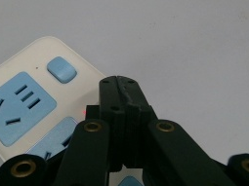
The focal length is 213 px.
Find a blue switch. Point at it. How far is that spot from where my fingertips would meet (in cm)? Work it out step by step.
Where the fingertips would meet: at (120, 97), depth ~ 11.2 cm
Blue switch: at (60, 68), depth ~ 12.5 cm
Ahead = object depth - fingertip depth = 12.5 - 11.2 = 1.3 cm
Right of the fingertips ~ -3.4 cm
Down from the fingertips ~ -1.7 cm
Distance = sqrt(ahead**2 + right**2 + down**2) = sqrt(1.3**2 + (-3.4)**2 + (-1.7)**2) = 4.0 cm
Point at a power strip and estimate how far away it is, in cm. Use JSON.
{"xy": [12, 108], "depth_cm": 11.6}
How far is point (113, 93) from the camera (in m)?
0.092
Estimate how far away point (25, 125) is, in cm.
11.1
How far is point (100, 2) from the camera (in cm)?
19.7
